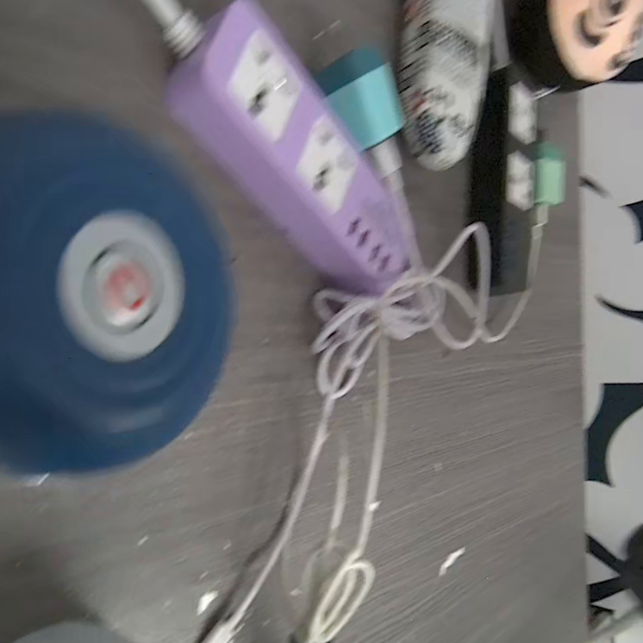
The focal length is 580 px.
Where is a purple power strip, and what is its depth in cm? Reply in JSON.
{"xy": [247, 101], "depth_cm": 26.0}
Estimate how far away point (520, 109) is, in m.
0.452
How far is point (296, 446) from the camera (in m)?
0.330
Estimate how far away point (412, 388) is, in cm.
40.8
